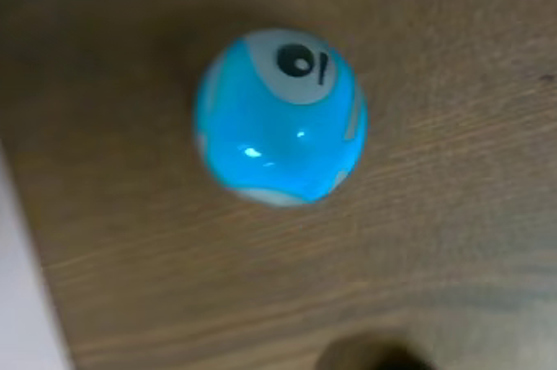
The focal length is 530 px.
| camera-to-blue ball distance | 6.3 inches |
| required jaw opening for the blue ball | 2.2 inches |
